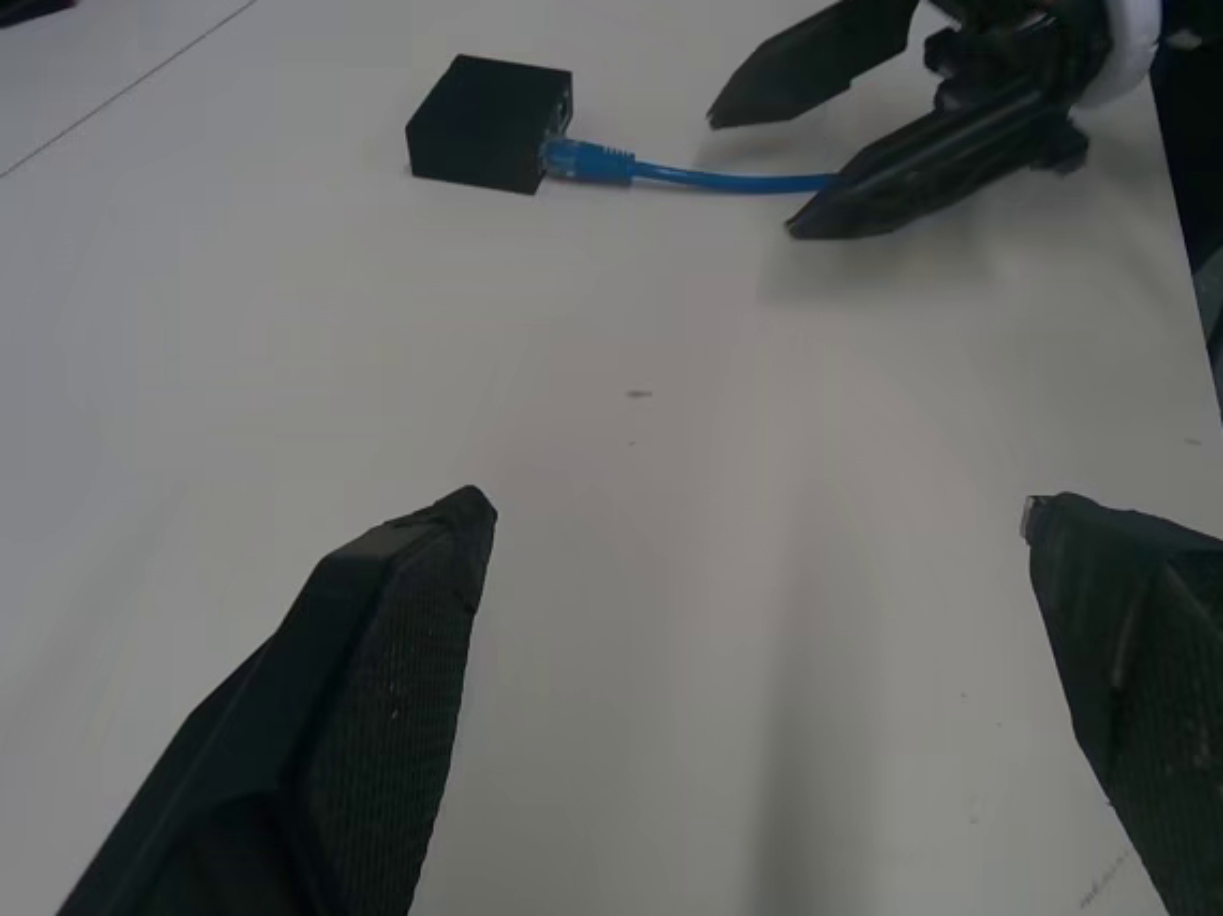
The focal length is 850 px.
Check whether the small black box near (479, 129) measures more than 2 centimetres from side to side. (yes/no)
Yes.

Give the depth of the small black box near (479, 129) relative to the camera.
The camera sees the small black box near (479, 129) at a depth of 0.282 metres.

